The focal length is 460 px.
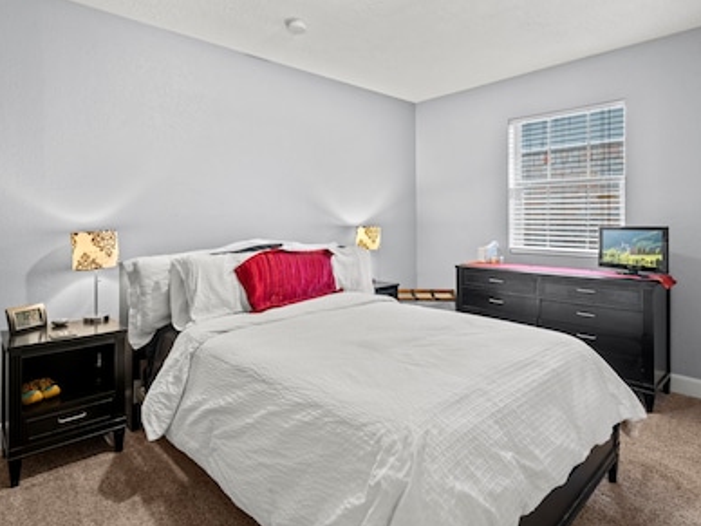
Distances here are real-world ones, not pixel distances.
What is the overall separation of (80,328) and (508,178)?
12.1ft

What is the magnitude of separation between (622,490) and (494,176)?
9.50ft

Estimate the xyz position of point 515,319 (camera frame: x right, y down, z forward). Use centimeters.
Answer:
(133, 43, 377)

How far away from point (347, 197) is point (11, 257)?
270cm

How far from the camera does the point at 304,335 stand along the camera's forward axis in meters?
2.33

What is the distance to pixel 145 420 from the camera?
7.55 ft

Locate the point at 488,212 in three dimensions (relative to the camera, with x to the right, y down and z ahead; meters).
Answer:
(1.36, -0.52, 4.51)

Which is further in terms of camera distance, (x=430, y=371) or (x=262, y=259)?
(x=262, y=259)

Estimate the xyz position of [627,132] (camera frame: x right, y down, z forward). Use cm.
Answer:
(218, -104, 358)

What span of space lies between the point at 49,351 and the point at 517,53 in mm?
3753

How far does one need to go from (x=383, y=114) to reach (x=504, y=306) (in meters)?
2.27

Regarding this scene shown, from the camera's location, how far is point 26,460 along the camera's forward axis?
98.3 inches

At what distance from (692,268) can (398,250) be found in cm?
254

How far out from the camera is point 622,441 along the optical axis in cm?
277

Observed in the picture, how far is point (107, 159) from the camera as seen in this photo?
2.85 meters

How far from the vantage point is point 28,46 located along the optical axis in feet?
8.19

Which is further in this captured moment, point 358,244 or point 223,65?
point 358,244

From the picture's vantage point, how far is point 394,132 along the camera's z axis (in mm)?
4822

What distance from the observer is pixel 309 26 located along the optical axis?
2999 millimetres

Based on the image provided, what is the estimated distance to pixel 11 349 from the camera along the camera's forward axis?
2189 millimetres

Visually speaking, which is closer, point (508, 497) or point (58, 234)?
point (508, 497)

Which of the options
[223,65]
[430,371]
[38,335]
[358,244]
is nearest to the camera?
[430,371]

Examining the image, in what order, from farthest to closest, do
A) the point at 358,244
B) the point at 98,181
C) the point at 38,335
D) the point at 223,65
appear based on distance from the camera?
the point at 358,244
the point at 223,65
the point at 98,181
the point at 38,335
